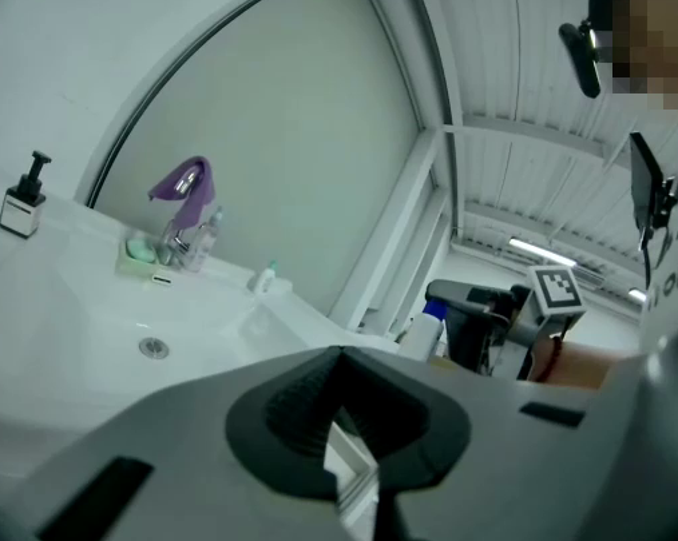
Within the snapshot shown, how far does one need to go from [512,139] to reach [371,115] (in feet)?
4.383

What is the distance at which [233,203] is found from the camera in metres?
0.712

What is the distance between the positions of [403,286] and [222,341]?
81.69 inches

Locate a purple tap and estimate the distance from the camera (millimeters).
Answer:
(183, 187), 302 millimeters

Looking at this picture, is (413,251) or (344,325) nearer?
(344,325)

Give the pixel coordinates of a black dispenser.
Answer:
(24, 195)

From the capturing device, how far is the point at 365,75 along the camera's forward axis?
84.8 centimetres

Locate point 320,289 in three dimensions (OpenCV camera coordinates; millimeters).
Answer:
(-128, 129, 1379)

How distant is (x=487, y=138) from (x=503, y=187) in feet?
2.659

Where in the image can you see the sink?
[52,306]

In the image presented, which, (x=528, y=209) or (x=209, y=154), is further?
(x=528, y=209)

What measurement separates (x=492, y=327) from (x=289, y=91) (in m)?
0.997

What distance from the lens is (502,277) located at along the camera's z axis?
3.212 metres

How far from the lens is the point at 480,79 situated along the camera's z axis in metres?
0.990

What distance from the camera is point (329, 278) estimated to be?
4.617 feet

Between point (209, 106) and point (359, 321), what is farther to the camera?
point (359, 321)

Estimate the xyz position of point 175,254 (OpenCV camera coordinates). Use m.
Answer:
(-0.391, -0.030, 0.409)

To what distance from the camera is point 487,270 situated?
3.360 metres

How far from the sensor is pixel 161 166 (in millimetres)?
464

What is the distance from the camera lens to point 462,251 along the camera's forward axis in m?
3.606
